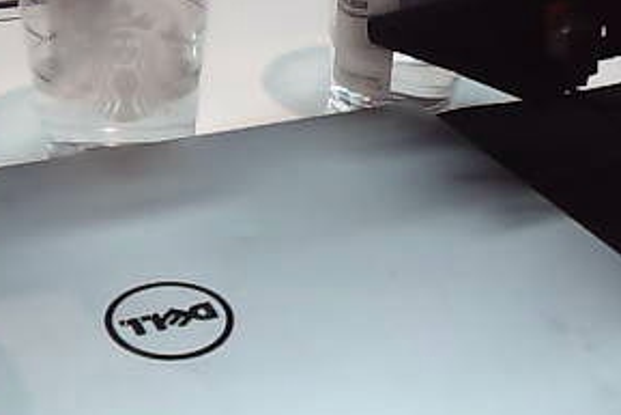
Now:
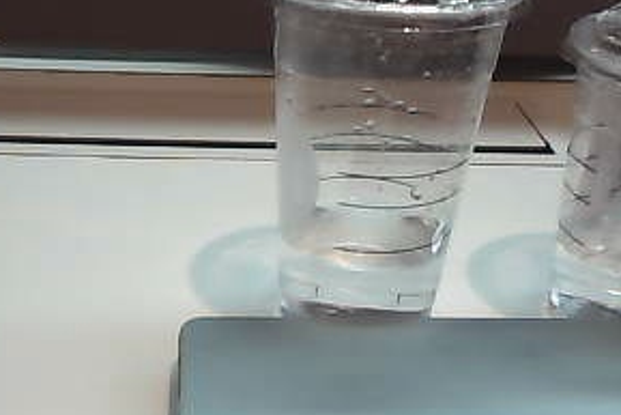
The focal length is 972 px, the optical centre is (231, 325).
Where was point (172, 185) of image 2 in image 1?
out of view
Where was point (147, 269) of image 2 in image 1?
out of view
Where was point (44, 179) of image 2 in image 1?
out of view
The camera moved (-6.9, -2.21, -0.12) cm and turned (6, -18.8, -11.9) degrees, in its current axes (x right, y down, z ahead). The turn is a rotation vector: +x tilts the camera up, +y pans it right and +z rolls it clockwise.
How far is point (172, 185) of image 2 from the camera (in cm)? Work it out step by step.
In image 1: out of view, so can't triangulate
Depth by eye ~ 54.5 cm
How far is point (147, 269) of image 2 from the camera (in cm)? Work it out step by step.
In image 1: out of view, so can't triangulate
Depth by eye ~ 46.2 cm
